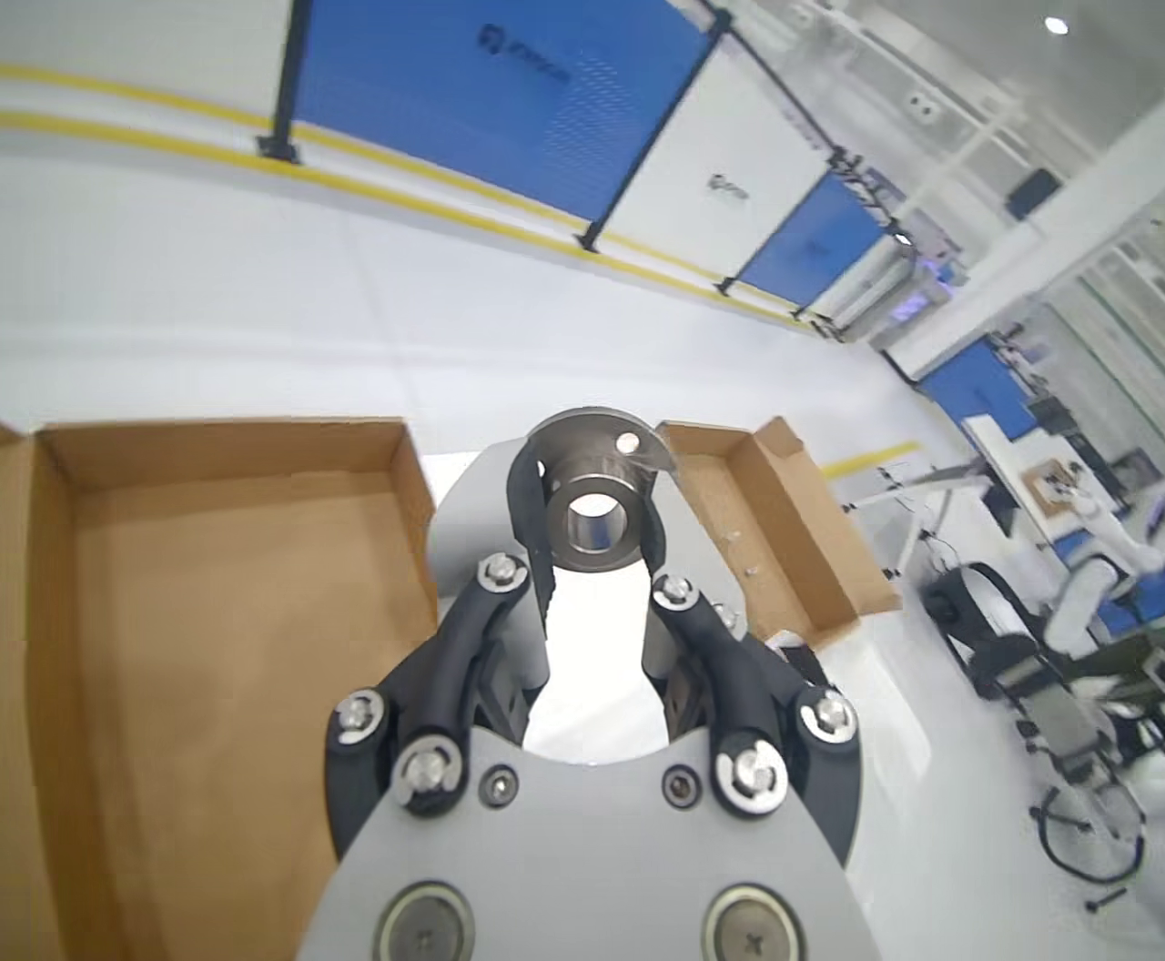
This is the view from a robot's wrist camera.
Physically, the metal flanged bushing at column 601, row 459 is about 5 centimetres in length.
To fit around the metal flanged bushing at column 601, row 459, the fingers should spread 3 centimetres.
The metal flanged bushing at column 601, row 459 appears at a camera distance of 13 centimetres.
